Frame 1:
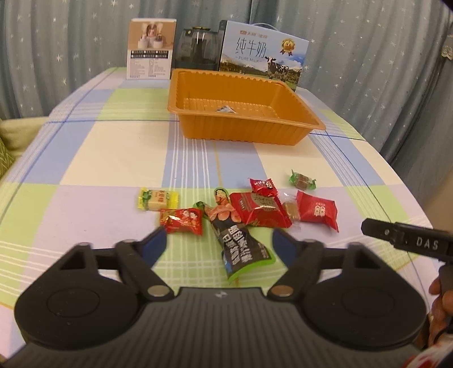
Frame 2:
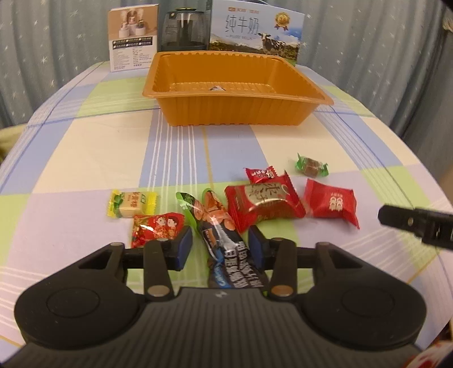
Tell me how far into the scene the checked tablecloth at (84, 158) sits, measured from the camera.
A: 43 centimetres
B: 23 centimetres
B
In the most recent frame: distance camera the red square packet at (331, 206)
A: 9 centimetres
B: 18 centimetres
B
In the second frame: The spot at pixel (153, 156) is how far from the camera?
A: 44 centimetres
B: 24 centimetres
B
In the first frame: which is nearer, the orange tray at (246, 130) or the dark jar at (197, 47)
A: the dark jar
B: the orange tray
B
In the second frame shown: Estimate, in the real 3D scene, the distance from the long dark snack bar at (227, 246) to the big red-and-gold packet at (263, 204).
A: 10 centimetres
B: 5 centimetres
B
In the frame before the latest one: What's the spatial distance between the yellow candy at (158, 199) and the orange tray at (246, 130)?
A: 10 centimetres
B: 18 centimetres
B
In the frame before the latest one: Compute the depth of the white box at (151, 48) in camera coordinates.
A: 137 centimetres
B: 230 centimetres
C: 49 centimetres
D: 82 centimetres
C
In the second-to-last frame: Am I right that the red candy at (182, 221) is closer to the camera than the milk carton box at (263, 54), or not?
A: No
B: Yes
B
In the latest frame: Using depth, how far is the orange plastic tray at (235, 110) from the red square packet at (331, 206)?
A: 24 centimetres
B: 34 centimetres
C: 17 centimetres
C
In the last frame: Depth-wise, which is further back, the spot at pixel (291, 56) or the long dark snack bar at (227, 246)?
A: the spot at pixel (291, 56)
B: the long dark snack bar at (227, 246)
A
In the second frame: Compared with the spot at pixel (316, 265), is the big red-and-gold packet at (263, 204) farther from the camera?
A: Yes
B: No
A
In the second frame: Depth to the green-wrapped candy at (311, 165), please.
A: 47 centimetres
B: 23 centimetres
B
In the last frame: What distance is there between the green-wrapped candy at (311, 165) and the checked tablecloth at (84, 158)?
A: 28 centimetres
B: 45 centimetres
A
